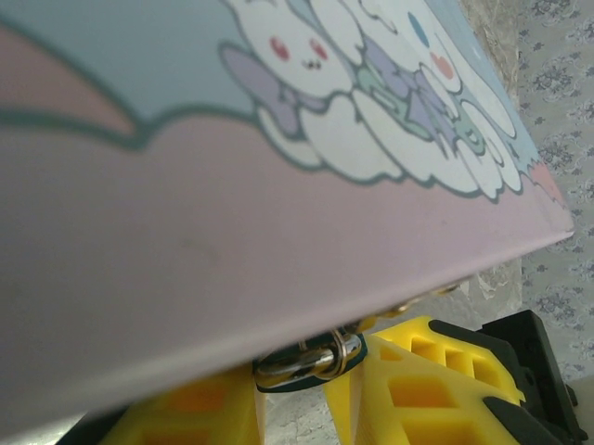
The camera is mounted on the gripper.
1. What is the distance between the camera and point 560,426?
12.8 cm
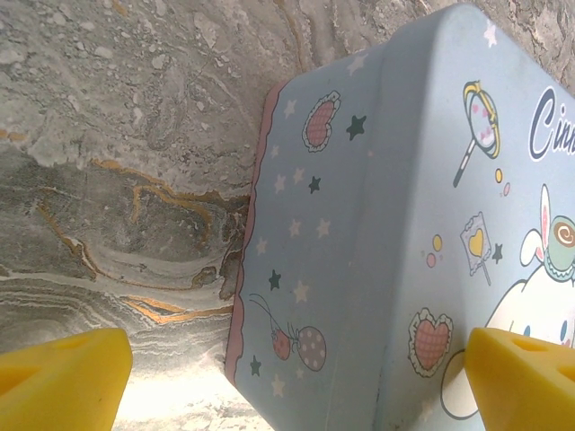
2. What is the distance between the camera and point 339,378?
8.3 cm
